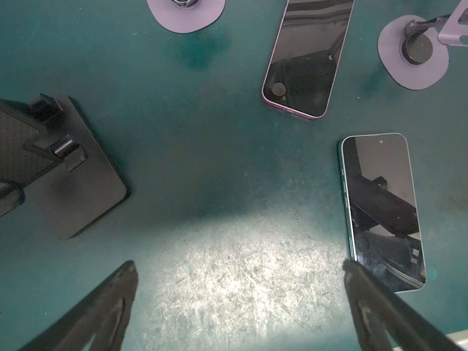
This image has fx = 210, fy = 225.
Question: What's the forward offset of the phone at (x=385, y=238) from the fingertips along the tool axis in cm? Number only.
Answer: 9.1

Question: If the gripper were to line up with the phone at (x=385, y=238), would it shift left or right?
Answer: right

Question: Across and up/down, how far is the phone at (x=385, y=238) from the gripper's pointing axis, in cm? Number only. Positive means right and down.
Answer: [14.7, 7.7]

